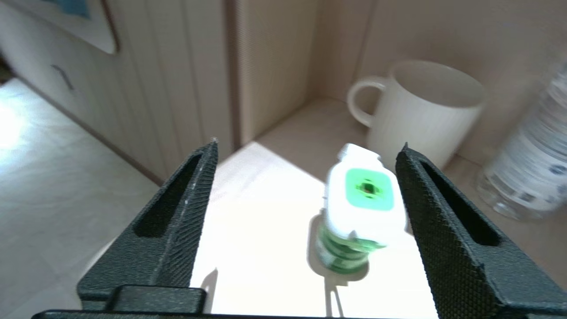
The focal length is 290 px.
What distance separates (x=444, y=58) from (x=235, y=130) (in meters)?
0.216

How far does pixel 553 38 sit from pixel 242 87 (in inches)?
9.76

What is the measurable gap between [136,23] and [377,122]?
0.662 m

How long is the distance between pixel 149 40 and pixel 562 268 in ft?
2.636

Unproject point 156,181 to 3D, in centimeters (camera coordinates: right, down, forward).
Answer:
(-53.8, 7.9, 122.2)

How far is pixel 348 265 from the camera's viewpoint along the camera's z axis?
20.8cm

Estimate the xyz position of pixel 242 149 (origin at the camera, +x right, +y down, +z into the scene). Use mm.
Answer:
(-45, -16, 319)

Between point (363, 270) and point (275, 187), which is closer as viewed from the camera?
point (363, 270)

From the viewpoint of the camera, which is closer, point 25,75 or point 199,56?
point 199,56

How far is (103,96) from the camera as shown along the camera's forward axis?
106.7 centimetres

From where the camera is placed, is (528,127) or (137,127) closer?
(528,127)

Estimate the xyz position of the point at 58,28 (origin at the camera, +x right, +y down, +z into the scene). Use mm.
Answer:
(-768, -464, 978)

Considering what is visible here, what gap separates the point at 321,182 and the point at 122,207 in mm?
1107

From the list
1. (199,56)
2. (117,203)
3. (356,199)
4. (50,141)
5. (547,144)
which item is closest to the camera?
(356,199)

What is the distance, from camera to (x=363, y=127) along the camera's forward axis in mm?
358

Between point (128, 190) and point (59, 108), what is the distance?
78.2 centimetres

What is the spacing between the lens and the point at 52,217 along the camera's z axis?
3.631 ft

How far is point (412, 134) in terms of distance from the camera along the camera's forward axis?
23.6cm

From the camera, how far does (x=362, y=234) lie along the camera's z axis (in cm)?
15.1

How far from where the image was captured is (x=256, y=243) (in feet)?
0.785

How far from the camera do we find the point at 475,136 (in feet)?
1.031

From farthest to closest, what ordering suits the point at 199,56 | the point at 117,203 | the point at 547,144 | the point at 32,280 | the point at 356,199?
the point at 117,203
the point at 32,280
the point at 199,56
the point at 547,144
the point at 356,199

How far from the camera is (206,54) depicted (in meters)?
0.576
